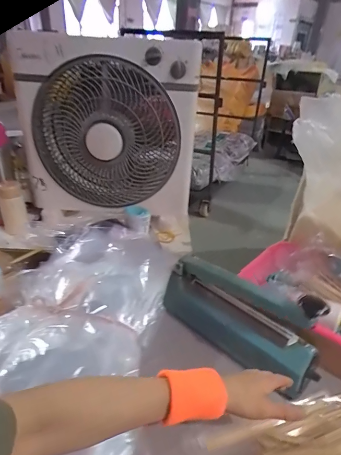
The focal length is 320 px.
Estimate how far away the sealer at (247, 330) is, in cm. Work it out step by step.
Endpoints: (170, 273), (319, 378)
True size: about 32.4 cm
Size in the image = sqrt((319 - 170)^2 + (378 - 273)^2) = 182 px
Distance = focal length * true size / size in the image = 320 * 32.4 / 182 = 57.0 cm
